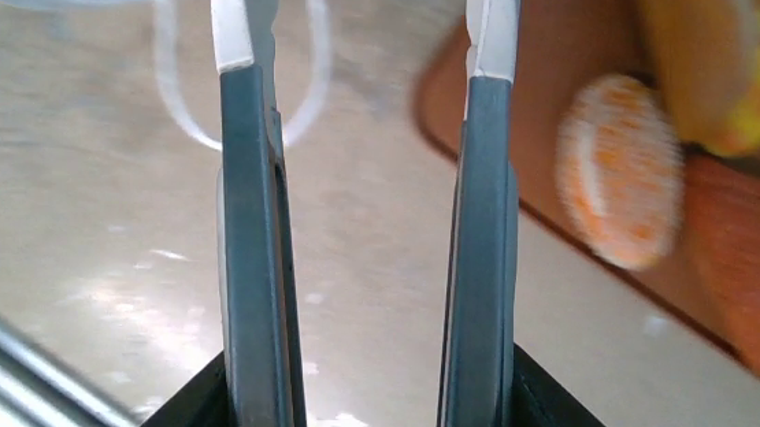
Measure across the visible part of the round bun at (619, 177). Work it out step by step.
Real size: about 11.2 cm
Edges: (619, 74), (619, 266)
Size in the image = 266 - 74 = 192 px
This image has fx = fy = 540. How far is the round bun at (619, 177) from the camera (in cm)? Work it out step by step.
Depth = focal length * real size / size in the image = 540 * 11.2 / 192 = 31.5 cm
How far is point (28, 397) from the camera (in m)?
0.346
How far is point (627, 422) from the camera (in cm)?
33.3
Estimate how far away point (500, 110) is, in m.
0.086
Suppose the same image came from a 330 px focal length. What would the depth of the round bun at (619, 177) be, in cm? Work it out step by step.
Depth = focal length * real size / size in the image = 330 * 11.2 / 192 = 19.2 cm
